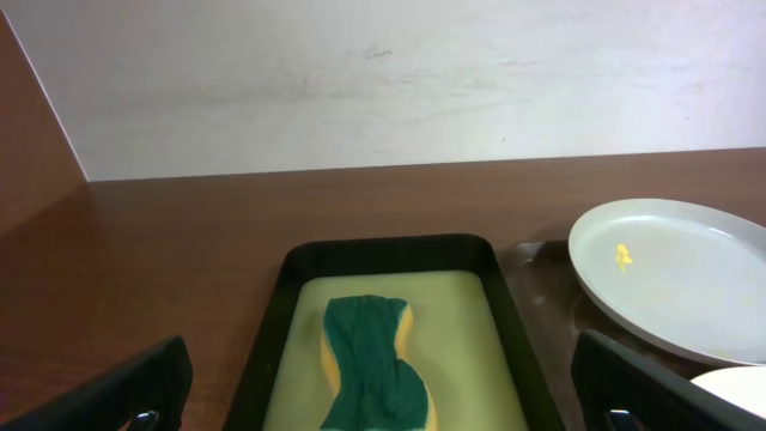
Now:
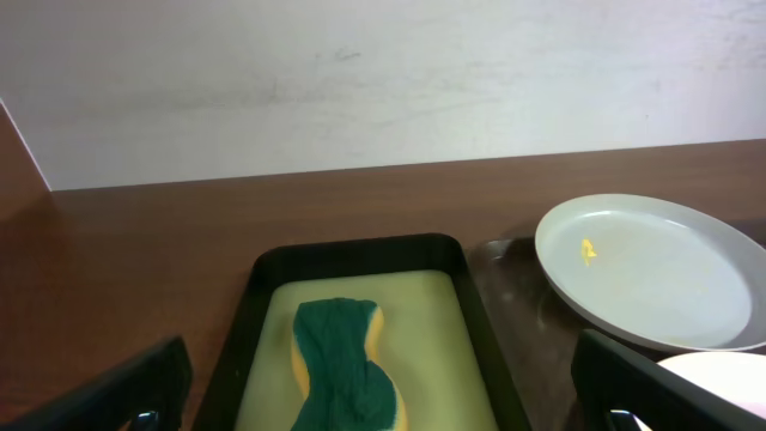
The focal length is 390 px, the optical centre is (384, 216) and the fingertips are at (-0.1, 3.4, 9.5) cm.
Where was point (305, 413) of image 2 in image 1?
[336, 409]
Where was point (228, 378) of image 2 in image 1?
[259, 371]
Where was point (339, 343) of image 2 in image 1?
[369, 340]
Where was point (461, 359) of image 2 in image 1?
[491, 361]
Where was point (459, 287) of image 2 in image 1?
[488, 289]
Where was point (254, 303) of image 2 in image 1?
[284, 297]
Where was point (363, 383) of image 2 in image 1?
[394, 381]
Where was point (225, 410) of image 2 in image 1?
[257, 401]
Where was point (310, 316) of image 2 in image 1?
[340, 312]
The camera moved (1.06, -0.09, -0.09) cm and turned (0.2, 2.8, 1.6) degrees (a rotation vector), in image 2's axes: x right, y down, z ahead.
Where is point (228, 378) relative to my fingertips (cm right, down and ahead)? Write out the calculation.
In image 1: (259, 371)
Lens distortion: small, but there's too little parallax to triangulate reliably
Depth by eye ≈ 26.3 cm
Right of the camera ≈ -10.6 cm
Down from the camera ≈ 11.1 cm
Offset = (right, down, depth) − fingertips = (-10.6, 11.1, 26.3) − (-0.1, 3.4, 9.5) = (-10.5, 7.7, 16.8) cm
Between the fingers? no
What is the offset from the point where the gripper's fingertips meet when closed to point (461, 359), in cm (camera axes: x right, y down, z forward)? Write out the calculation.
In image 1: (491, 361)
Lens distortion: small
Without the rotation = (491, 361) rotated by (-0.2, -2.8, -1.6) degrees = (475, 358)
Parallax in x = 475 − 461 = 14 px
Pixels from centre = 475 − 384 = 91 px
Depth = (focal length × move right − pixels from centre × move ahead) ÷ parallax = (390 × 1.06 − 91 × (-0.09)) ÷ 14 = (413.4 − (-8.19)) ÷ 14 = 421.59 ÷ 14 = 30.1 cm
Right of the camera = (x − centre x) × depth ÷ focal length = (461 − 384) × 30.1 ÷ 390 = 5.9 cm
Down from the camera = (y − centre y) × depth ÷ focal length = (359 − 216) × 30.1 ÷ 390 = 11.0 cm
Offset = (right, down, depth) − fingertips = (5.9, 11.0, 30.1) − (-0.1, 3.4, 9.5) = (6.0, 7.6, 20.6) cm
Between the fingers? no
